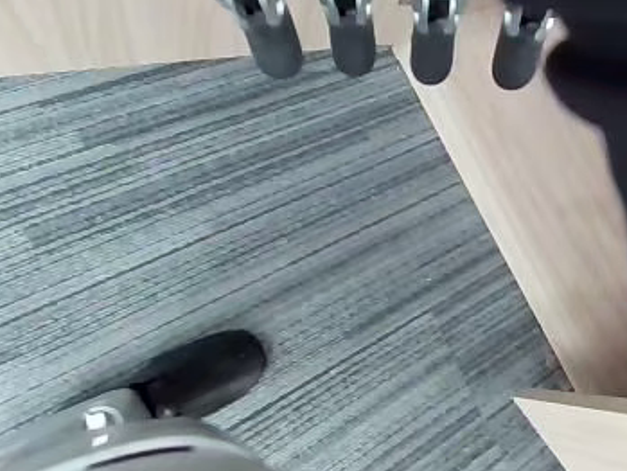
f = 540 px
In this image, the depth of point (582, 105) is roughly 5.9 cm.
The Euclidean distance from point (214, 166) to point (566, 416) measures 45.5 cm.
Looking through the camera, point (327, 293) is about 60.5 cm away.
